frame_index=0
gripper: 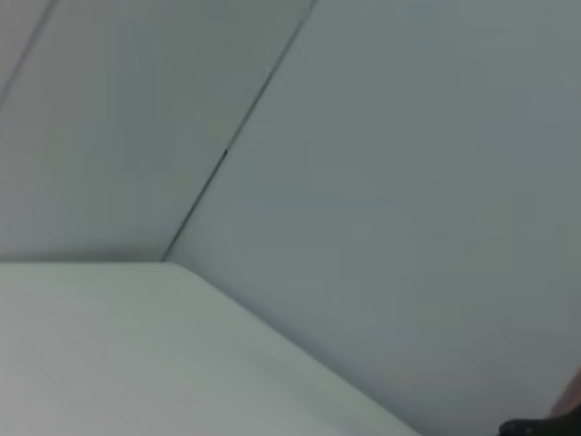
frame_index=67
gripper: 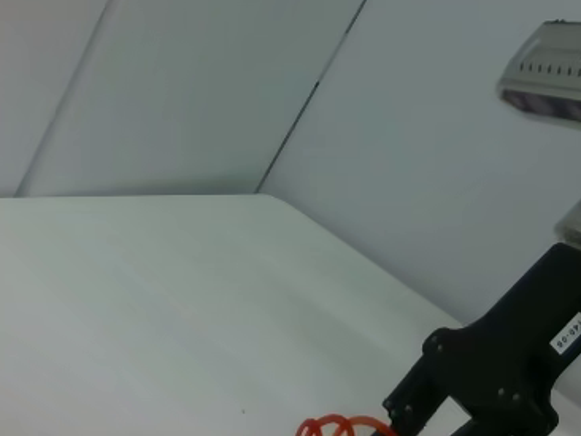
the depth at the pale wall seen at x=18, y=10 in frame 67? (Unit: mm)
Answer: 536
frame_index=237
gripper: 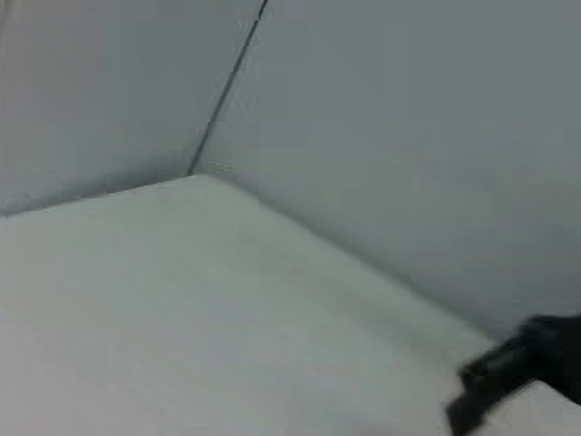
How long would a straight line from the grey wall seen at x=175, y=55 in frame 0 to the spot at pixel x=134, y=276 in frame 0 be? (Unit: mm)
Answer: 210
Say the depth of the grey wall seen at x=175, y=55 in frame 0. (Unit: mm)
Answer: 776
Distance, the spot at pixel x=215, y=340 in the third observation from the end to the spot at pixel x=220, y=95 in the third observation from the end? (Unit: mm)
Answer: 230
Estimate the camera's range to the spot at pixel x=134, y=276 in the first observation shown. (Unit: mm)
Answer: 864
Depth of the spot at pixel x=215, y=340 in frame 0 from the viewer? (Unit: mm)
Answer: 821
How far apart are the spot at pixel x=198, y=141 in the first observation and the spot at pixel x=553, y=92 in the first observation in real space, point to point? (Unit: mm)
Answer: 318
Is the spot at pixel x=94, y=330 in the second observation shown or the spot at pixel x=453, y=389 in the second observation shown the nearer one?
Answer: spot at pixel x=453, y=389 in the second observation shown
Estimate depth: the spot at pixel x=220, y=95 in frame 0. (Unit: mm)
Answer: 893
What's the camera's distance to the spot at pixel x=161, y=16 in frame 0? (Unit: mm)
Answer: 726
